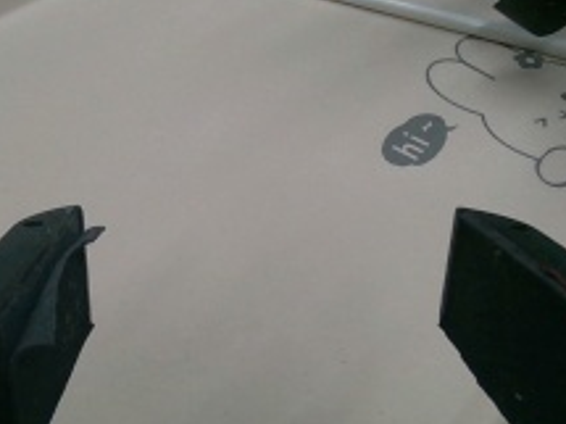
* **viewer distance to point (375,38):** 31 centimetres
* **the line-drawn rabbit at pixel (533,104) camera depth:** 29 centimetres
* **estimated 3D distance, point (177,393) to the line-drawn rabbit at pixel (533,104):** 22 centimetres
